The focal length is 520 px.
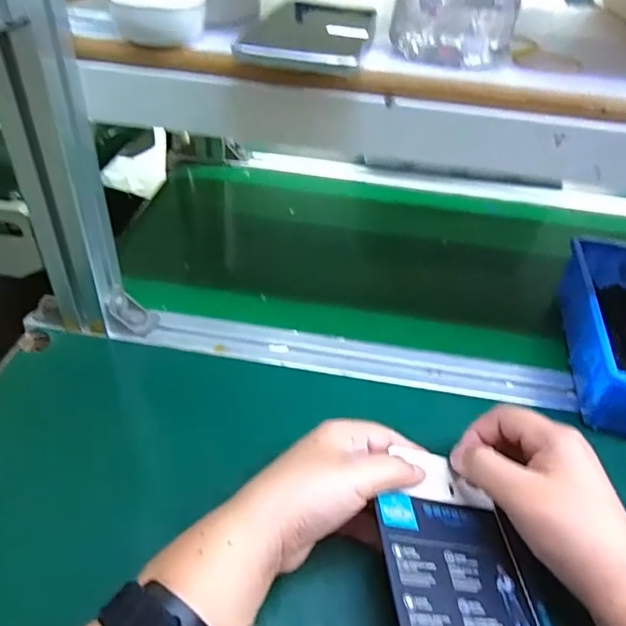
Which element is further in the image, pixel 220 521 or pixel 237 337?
pixel 237 337

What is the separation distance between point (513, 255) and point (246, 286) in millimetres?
408

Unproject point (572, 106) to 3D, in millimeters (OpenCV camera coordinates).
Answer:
(158, -126, 317)

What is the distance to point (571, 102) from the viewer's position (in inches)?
12.44

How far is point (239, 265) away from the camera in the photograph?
84.4 centimetres

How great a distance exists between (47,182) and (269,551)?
280 millimetres

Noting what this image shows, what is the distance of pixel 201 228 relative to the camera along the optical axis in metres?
0.82

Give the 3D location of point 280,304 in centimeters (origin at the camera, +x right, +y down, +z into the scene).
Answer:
(-3.2, -0.8, 51.2)

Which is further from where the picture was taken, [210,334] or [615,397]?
[210,334]

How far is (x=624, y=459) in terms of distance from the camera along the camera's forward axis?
43.5 centimetres

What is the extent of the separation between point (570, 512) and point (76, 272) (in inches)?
14.66

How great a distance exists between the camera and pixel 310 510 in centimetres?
27.2

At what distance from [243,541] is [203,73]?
11.03 inches

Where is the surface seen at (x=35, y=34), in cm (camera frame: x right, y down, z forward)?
(-15.9, -16.0, 29.2)

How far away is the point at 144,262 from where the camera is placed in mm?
704

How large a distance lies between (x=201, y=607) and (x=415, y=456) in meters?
0.16

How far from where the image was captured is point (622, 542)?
27.2cm

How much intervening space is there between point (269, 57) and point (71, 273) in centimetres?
23.1

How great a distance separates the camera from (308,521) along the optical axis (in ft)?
0.89

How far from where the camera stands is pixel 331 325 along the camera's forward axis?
51.2 cm

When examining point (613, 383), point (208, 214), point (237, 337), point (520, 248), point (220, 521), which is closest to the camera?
point (220, 521)

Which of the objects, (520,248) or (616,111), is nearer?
(616,111)

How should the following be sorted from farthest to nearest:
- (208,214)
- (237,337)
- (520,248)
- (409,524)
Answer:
(208,214)
(520,248)
(237,337)
(409,524)
